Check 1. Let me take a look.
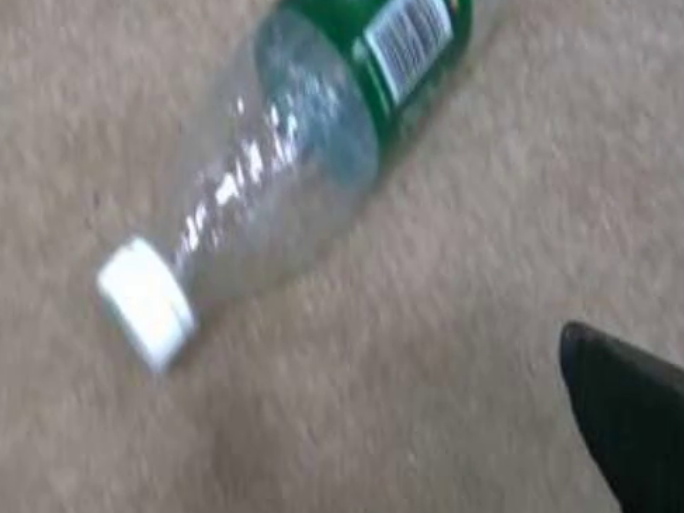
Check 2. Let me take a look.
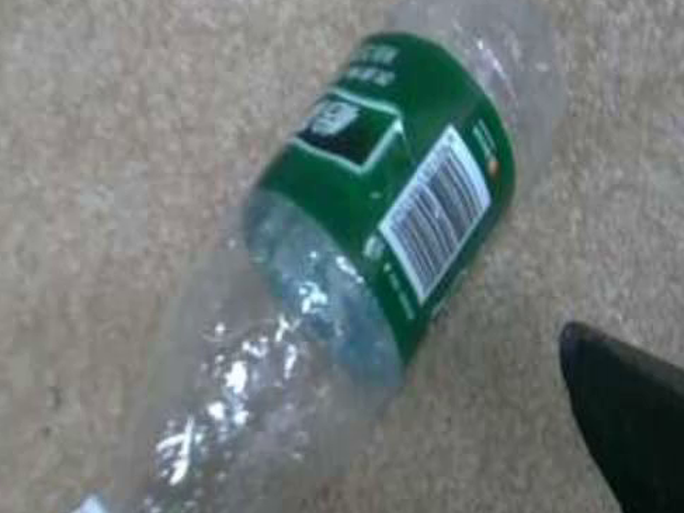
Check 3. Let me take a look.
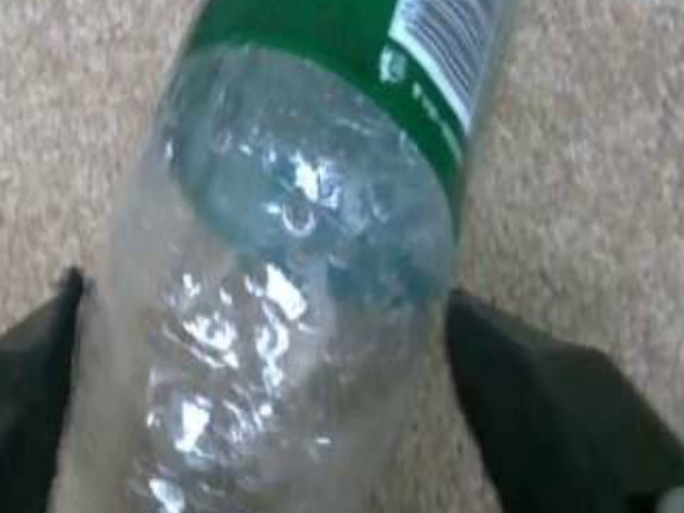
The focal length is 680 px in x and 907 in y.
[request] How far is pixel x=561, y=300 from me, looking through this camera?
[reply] approx. 16 centimetres
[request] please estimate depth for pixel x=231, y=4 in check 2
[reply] approx. 28 centimetres
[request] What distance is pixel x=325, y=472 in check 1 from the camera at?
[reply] approx. 22 centimetres
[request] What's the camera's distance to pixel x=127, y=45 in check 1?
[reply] approx. 30 centimetres
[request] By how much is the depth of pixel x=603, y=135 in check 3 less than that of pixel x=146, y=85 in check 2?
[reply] 10 centimetres
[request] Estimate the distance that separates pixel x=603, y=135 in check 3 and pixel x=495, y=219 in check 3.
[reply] approx. 3 centimetres
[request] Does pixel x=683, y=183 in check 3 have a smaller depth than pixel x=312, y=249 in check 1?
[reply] yes
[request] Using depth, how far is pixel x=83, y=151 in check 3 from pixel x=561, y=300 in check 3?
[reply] approx. 12 centimetres
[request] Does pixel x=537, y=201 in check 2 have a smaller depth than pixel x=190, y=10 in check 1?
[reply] yes
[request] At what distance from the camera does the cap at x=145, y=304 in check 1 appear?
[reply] approx. 21 centimetres
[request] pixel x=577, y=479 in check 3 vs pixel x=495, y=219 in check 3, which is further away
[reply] pixel x=495, y=219 in check 3
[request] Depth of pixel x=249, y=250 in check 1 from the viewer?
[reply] approx. 23 centimetres
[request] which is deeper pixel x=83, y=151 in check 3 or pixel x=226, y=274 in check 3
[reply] pixel x=83, y=151 in check 3
